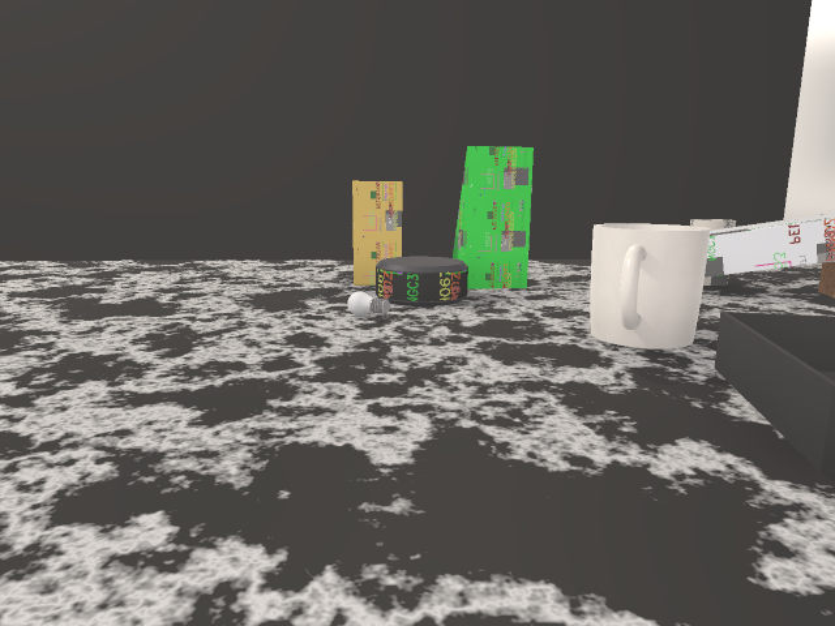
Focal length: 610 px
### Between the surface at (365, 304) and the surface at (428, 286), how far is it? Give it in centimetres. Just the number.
7.0

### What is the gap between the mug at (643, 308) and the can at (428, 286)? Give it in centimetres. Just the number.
13.0

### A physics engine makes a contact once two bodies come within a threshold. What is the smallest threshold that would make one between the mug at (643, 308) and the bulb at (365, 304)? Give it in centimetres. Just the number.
15.3

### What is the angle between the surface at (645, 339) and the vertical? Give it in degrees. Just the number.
5

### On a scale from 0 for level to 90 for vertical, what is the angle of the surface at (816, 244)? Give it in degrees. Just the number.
90

